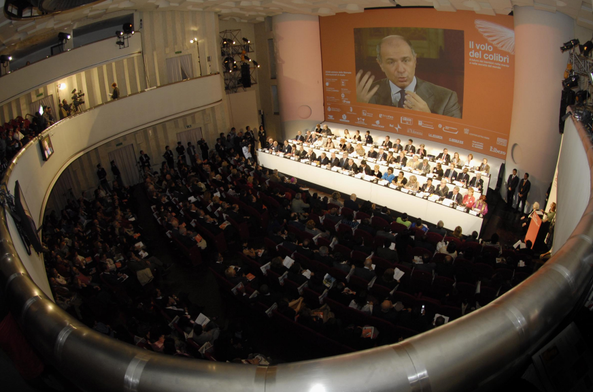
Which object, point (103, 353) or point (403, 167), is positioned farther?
point (403, 167)

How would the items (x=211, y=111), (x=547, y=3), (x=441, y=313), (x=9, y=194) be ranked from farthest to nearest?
(x=211, y=111), (x=547, y=3), (x=441, y=313), (x=9, y=194)

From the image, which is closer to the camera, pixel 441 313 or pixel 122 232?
pixel 441 313

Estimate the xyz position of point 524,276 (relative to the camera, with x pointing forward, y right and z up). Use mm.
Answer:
(6183, 3785, -1333)

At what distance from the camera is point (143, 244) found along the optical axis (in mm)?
10051

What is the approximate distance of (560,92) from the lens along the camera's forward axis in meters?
9.53

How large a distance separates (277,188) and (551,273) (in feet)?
31.7

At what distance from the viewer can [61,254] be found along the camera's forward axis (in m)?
8.61

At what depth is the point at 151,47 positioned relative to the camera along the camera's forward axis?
49.1 ft

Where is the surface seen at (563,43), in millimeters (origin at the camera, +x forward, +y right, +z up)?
(9152, 6585, 3767)

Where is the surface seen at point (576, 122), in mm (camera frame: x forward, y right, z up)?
(6483, 4895, 1280)

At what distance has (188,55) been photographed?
16.0 metres

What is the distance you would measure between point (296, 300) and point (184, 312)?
6.46ft

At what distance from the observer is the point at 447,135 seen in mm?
13640

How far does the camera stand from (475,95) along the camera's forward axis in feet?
40.8

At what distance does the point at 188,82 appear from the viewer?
14.9 meters

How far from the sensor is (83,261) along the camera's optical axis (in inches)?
335

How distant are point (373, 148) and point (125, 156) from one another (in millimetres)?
9718

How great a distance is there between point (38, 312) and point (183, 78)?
1503 centimetres

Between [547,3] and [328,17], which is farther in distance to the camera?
[328,17]

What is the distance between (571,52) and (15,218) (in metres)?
11.1

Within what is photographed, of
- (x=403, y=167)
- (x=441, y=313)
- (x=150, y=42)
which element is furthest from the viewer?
(x=150, y=42)

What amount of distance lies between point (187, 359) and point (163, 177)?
12.5 meters
